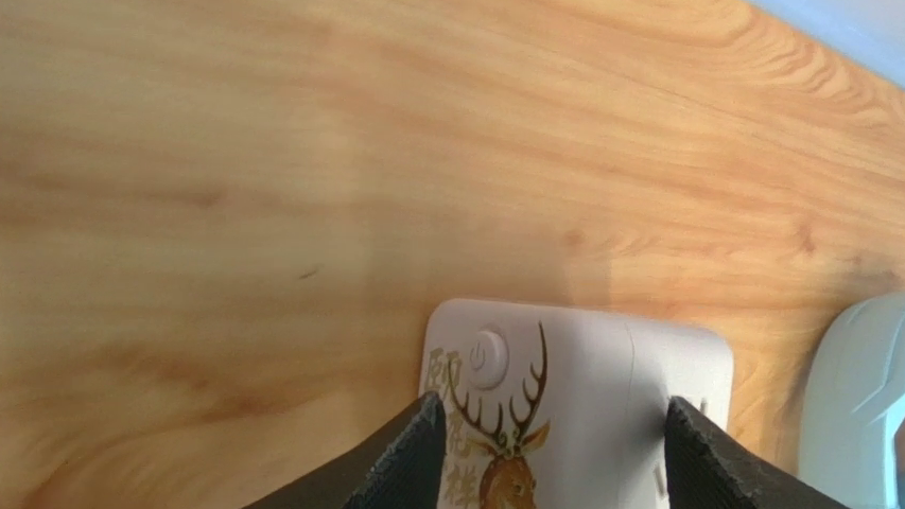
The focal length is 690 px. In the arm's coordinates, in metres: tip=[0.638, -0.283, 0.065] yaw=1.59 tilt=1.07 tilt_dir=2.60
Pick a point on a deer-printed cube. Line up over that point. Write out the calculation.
Deer-printed cube: at (585, 462)
Spot straight below the gripper: (551, 411)
Offset right in the image ≈ -0.007 m (measured in the arm's xy plane; from this camera angle, the point appears right of the landing spot)
Offset up in the image ≈ -0.007 m
Image right, in the arm's axes = (cos(yaw), sin(yaw)) = (cos(1.59), sin(1.59)) = (-0.019, 1.000)
Image up, in the arm's axes = (-sin(yaw), cos(yaw)) = (-1.000, -0.019)
Move = offset right × image right + offset up × image up = -0.007 × (-0.019, 1.000) + (-0.007) × (-1.000, -0.019) = (0.007, -0.007) m
Goal = tip + move = (0.638, -0.283) + (0.007, -0.007) = (0.645, -0.290) m
Distance to move = √(0.007² + (-0.007)²) = 0.010 m
Lined up to begin with (within 0.02 m)? 0.010 < 0.02, so yes
